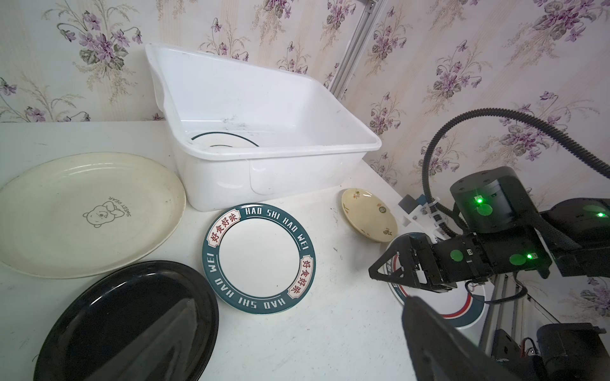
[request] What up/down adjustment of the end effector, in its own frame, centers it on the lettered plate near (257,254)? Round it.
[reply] 16 centimeters down
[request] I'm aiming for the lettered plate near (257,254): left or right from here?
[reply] left
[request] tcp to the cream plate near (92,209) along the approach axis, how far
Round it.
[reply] 20 centimeters
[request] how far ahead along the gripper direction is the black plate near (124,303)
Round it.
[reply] 10 centimeters
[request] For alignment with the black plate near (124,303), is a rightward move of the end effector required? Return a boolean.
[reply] false
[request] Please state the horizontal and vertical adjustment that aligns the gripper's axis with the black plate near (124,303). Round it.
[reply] 20 centimeters left; 13 centimeters down
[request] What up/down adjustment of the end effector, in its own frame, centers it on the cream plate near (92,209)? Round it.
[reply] 7 centimeters down
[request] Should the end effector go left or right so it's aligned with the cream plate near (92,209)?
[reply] left
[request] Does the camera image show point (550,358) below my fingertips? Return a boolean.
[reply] true
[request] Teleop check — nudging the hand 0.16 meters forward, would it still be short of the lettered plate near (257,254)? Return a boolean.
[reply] true
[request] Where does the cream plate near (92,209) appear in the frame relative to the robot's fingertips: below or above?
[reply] above
